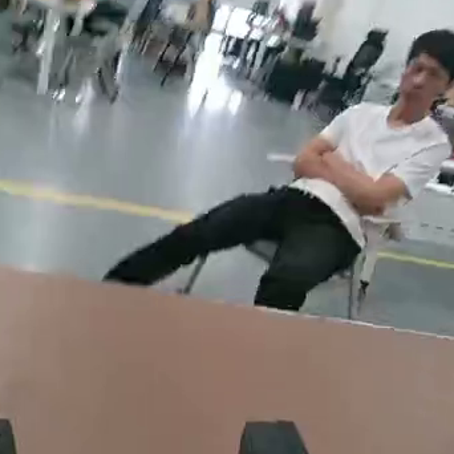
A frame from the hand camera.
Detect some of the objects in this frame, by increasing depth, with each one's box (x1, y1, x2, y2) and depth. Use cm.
1. metal chair: [178, 240, 369, 320]; 175.8 cm
2. black computer monitor: [292, 1, 320, 41]; 619.6 cm
3. black office chair: [313, 29, 386, 117]; 621.0 cm

